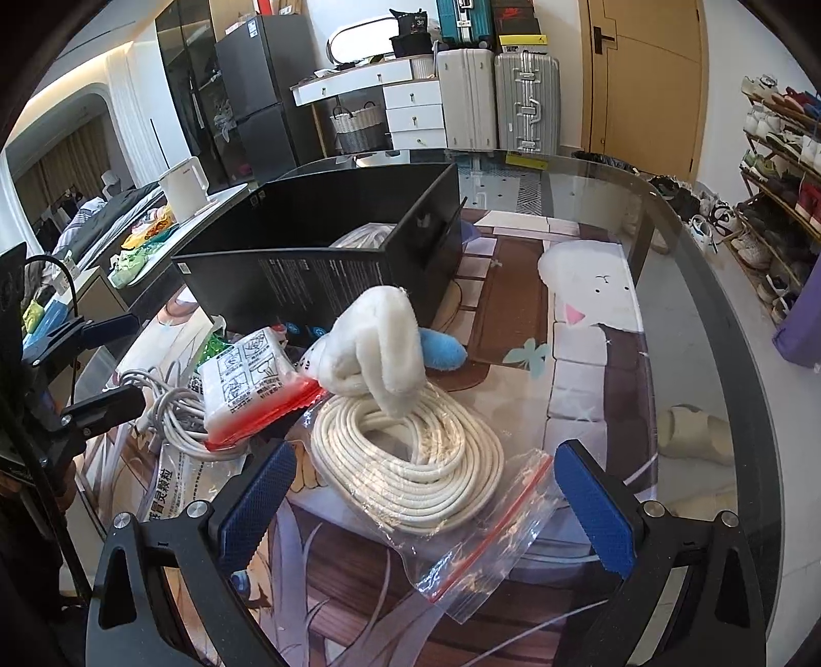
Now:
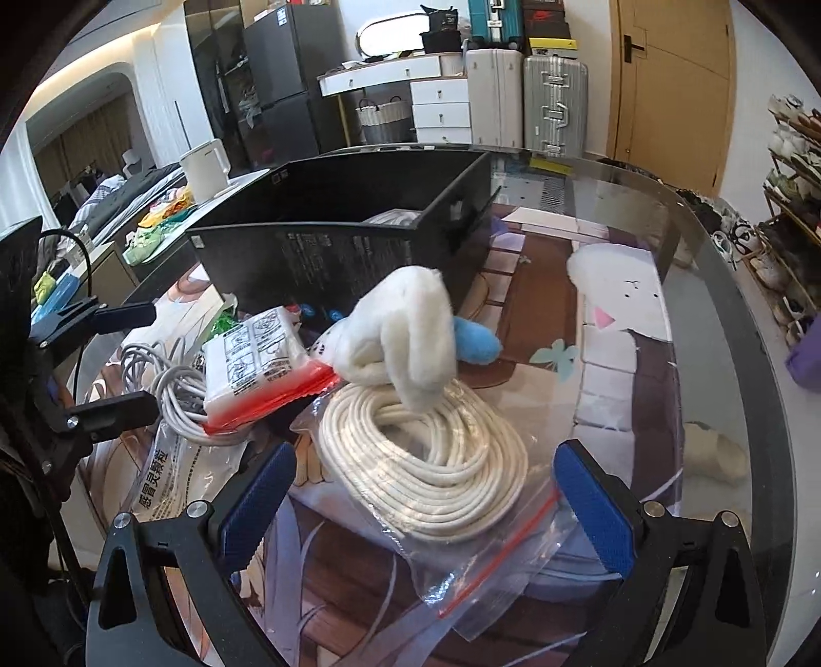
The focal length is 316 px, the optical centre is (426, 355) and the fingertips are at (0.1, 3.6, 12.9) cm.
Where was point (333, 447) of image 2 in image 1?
[324, 454]
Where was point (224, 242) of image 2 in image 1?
[210, 268]
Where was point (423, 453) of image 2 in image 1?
[406, 453]
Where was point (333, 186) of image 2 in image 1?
[309, 204]
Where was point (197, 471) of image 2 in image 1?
[202, 486]
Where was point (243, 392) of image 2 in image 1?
[239, 409]
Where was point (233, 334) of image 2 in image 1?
[225, 356]
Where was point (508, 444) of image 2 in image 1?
[484, 441]
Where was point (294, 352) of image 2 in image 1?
[283, 369]
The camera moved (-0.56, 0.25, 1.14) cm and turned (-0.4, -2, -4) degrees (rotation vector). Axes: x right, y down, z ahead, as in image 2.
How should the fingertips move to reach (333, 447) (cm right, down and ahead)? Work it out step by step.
In image 1: (324, 454)
Lens distortion: small
Corrected for the turn = (324, 454) rotated by (0.4, 2, 4) degrees = (330, 444)
Parallax in x = 330 - 333 = -3 px, too small to triangulate
Estimated depth: about 10.8 cm
Right of the camera: about -3.4 cm
Down from the camera: about 3.3 cm
Offset = (right, down, depth) - fingertips = (-3.4, 3.3, 10.8) - (0.1, 3.6, 12.9) = (-3.5, -0.3, -2.1) cm
Between the fingers? maybe
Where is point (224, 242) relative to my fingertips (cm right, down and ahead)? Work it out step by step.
In image 1: (210, 268)
Lens distortion: too large to triangulate
Estimated depth: about 14.6 cm
Right of the camera: about -11.6 cm
Down from the camera: about -6.5 cm
Offset = (right, down, depth) - fingertips = (-11.6, -6.5, 14.6) - (0.1, 3.6, 12.9) = (-11.7, -10.1, 1.7) cm
Between the fingers? no
